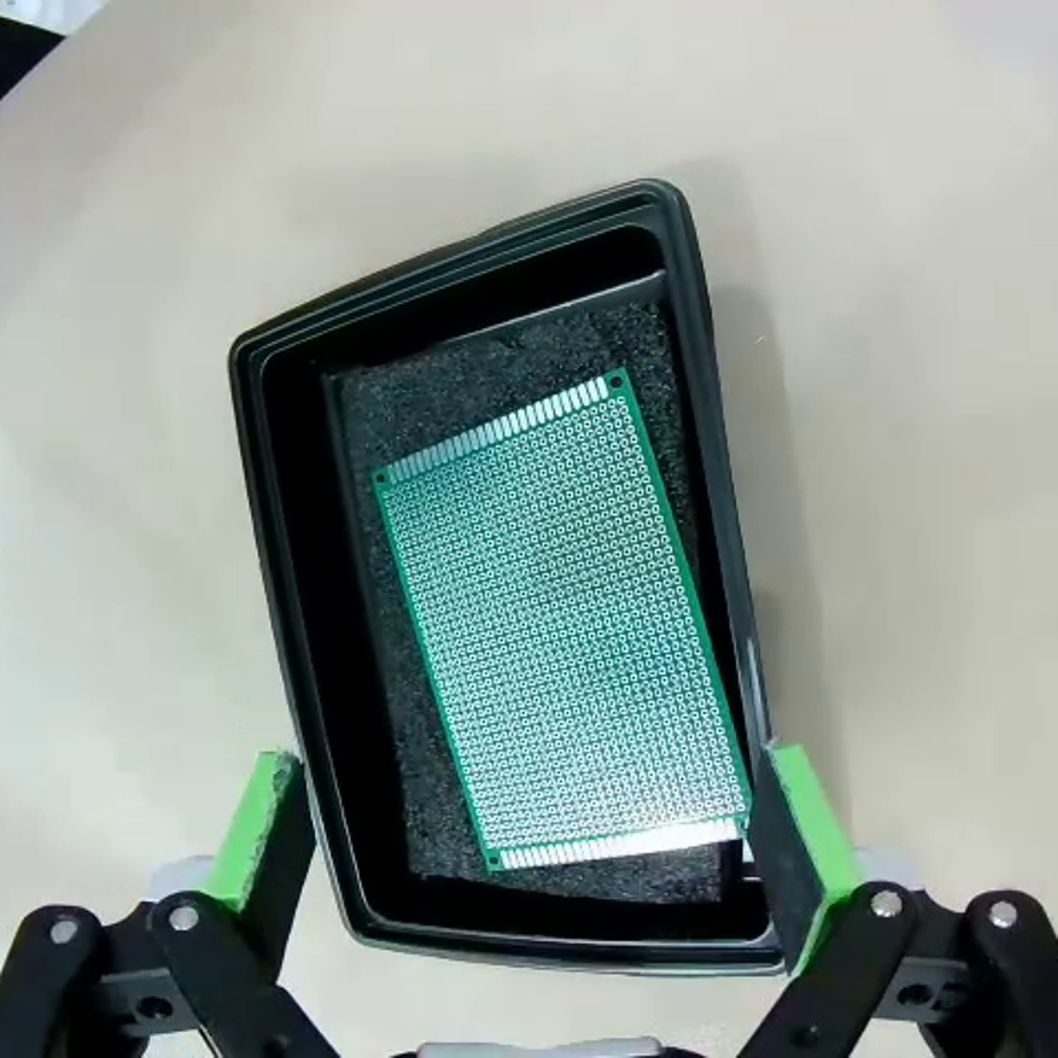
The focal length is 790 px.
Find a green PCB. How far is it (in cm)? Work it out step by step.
Position in the image: (532, 530)
Edge pixels: (499, 419), (626, 853)
Apparent span = sqrt((626 - 499)**2 + (853 - 419)**2) = 452 px
Physical span ~ 12.2 cm
Distance = focal length * physical span / apparent span = 790 * 12.2 / 452 = 21.3 cm
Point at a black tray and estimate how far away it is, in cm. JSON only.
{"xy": [620, 243], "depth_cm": 17.6}
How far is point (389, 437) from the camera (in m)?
0.230
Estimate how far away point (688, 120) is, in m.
0.187
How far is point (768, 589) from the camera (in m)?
0.192
